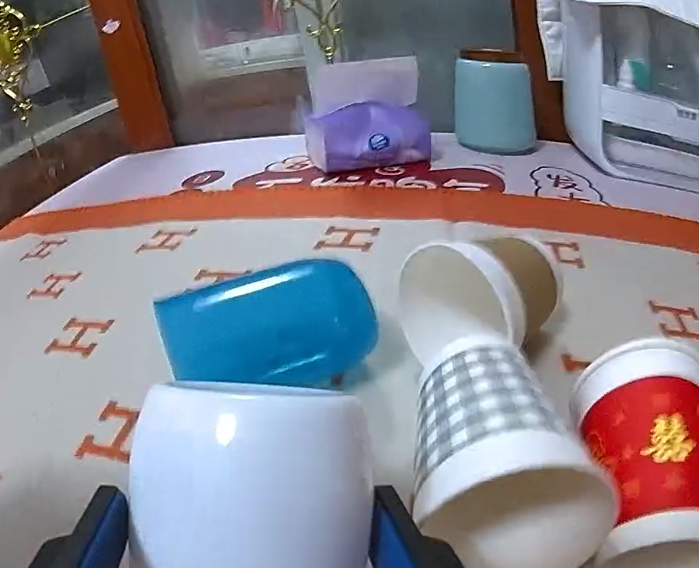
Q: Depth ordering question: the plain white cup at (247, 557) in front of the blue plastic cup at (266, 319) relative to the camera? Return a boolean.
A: True
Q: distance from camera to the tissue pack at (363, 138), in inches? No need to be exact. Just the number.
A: 21
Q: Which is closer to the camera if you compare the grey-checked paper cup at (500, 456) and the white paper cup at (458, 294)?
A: grey-checked paper cup
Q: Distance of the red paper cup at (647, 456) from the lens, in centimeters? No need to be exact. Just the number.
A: 13
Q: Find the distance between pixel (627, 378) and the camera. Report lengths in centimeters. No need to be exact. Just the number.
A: 16
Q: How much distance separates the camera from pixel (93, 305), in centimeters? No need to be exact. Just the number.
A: 34
